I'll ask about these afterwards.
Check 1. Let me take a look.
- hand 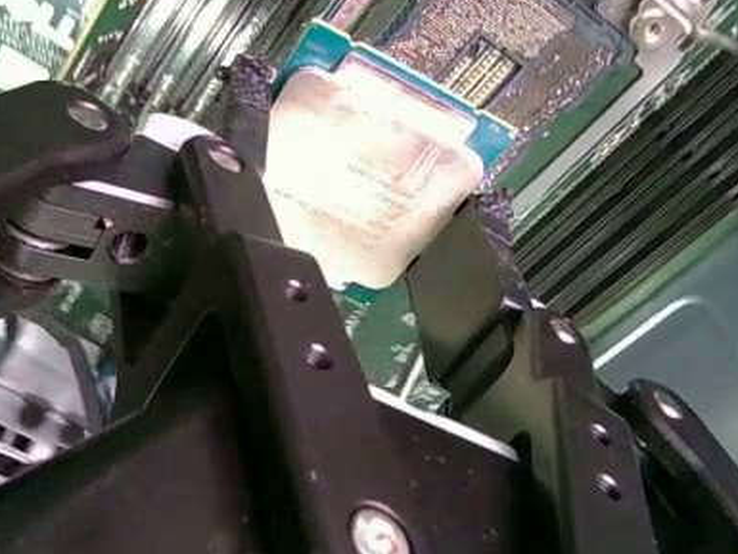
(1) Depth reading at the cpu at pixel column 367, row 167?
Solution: 144 mm
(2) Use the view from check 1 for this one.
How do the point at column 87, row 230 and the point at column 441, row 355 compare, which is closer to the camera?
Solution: the point at column 87, row 230
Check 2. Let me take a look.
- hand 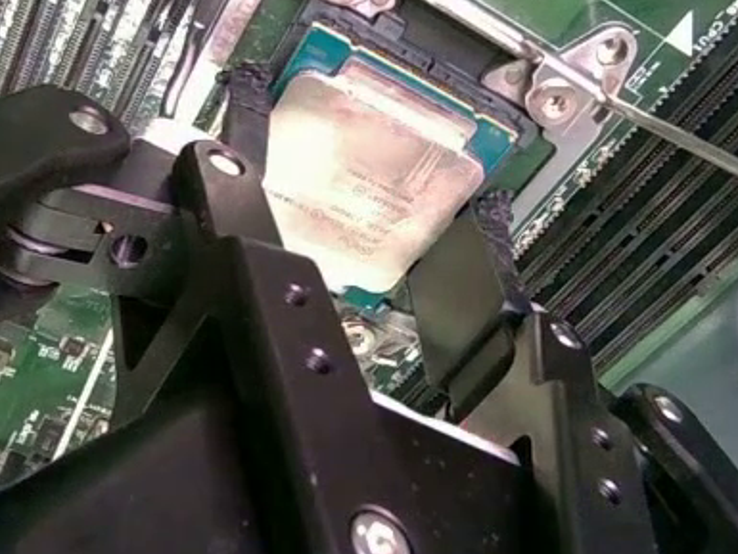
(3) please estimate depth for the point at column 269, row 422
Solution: 70 mm
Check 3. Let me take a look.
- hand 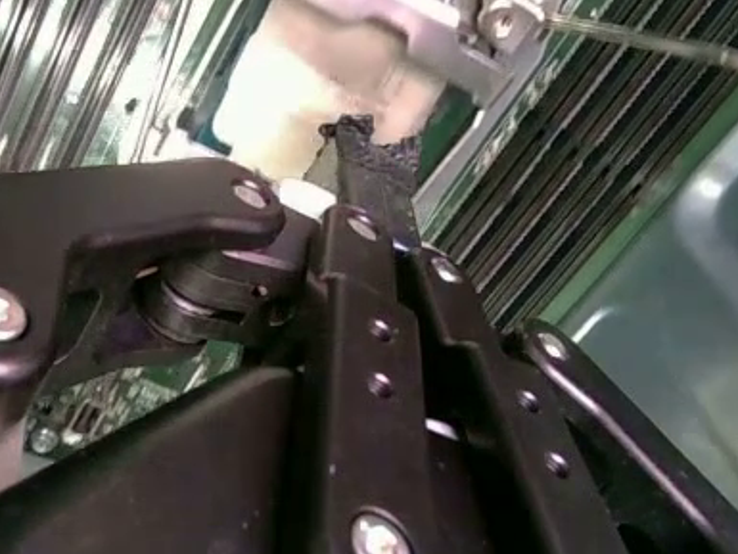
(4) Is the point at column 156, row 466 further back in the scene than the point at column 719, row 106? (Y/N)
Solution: N
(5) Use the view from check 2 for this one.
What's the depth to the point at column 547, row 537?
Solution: 81 mm
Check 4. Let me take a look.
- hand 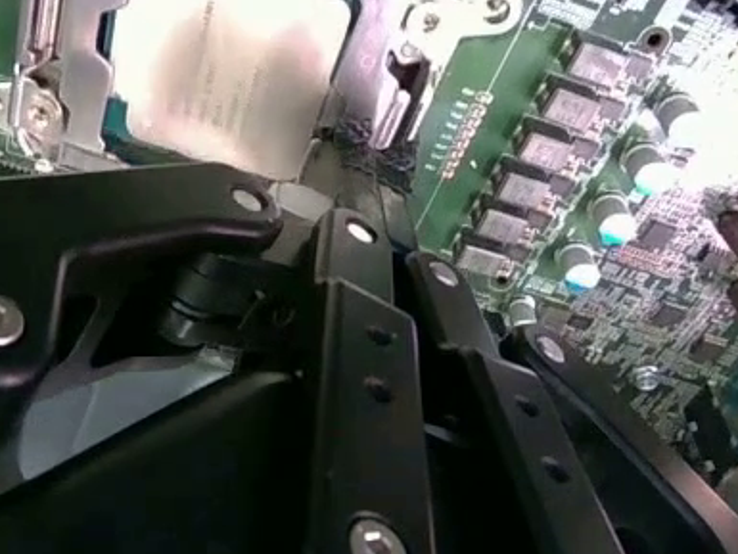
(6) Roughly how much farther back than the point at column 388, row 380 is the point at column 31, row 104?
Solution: 68 mm
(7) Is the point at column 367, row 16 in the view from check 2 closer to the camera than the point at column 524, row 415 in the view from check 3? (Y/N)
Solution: N
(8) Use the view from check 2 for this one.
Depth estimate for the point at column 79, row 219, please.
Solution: 96 mm
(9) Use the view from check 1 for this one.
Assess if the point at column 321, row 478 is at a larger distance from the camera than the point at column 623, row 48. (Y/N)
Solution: N
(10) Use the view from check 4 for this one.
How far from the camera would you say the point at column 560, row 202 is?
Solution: 176 mm
